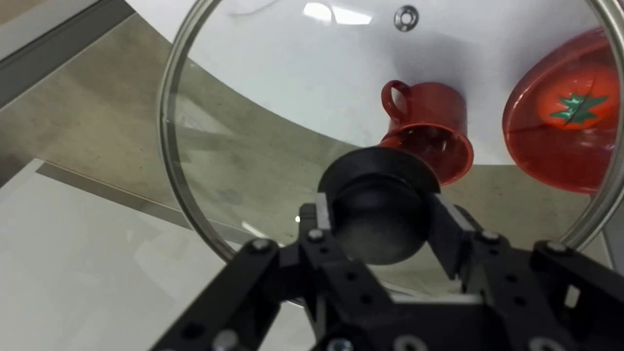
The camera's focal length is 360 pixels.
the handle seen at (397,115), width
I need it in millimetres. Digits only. 34
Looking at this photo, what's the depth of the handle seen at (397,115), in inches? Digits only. 14.6
